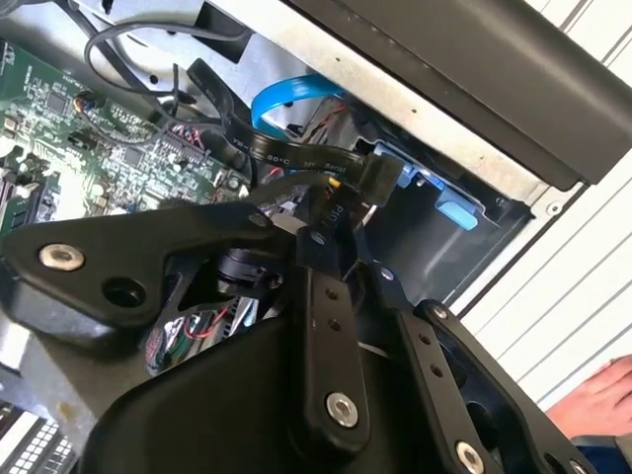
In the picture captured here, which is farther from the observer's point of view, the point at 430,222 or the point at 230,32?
the point at 430,222

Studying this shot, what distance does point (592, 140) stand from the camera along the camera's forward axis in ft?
0.413

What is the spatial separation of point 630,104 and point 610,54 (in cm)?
18.4

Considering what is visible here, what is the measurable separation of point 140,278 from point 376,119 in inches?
4.06

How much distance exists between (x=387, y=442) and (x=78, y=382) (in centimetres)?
5.4

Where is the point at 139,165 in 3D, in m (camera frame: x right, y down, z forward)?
(-0.130, -0.052, 0.289)

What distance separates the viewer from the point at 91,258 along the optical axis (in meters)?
0.072

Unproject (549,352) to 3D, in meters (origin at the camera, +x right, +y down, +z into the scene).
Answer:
(0.227, 0.113, 0.374)

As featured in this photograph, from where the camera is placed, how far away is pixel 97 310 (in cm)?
6.4

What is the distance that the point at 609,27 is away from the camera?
0.254m

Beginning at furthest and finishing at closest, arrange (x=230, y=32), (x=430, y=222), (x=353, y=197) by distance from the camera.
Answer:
1. (x=430, y=222)
2. (x=230, y=32)
3. (x=353, y=197)

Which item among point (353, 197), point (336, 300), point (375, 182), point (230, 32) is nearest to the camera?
point (336, 300)

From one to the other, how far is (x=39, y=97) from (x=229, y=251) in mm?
259

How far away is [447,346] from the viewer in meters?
0.109

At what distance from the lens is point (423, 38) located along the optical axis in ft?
0.374

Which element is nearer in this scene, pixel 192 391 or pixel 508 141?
pixel 192 391

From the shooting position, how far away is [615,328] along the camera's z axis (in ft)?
1.177

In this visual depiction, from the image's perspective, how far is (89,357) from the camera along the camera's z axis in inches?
2.60

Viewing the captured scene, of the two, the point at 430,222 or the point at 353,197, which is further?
the point at 430,222

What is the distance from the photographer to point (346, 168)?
116 millimetres

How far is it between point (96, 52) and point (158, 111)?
0.055 meters

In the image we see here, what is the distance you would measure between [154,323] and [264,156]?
0.179 feet

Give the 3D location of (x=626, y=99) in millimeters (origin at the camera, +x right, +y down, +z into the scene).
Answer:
(101, -44, 125)
